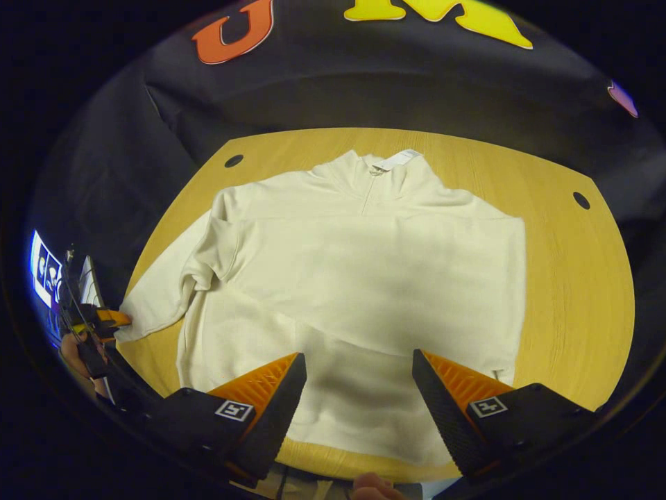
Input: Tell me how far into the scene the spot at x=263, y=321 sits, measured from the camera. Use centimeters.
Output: 25.5 cm
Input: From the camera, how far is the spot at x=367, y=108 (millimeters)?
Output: 429 mm
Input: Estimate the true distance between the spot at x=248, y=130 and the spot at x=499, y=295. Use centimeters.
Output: 79.0 cm
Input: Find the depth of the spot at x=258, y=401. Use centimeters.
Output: 8.0 cm
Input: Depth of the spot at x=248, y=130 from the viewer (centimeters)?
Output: 58.7 cm
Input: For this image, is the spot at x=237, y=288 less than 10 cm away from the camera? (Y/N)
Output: N
